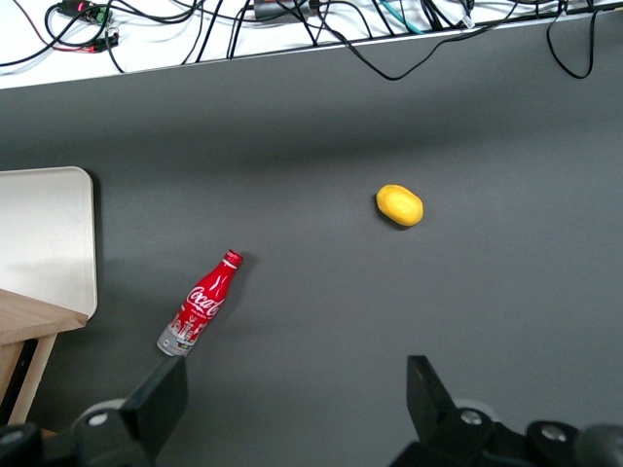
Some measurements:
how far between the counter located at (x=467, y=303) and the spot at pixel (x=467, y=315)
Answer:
The counter located at (x=467, y=303) and the spot at pixel (x=467, y=315) sit about 22 mm from each other.
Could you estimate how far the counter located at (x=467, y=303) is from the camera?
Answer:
The estimated depth of the counter located at (x=467, y=303) from the camera is 645 mm.
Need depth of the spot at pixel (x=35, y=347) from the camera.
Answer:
In this image, the depth of the spot at pixel (x=35, y=347) is roughly 495 mm.
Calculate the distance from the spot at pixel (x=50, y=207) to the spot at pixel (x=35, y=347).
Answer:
The distance separating the spot at pixel (x=50, y=207) and the spot at pixel (x=35, y=347) is roughly 266 mm.
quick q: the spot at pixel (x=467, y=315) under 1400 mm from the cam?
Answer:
yep
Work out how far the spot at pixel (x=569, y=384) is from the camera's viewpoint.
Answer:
Seen from the camera, the spot at pixel (x=569, y=384) lies at a depth of 639 mm.
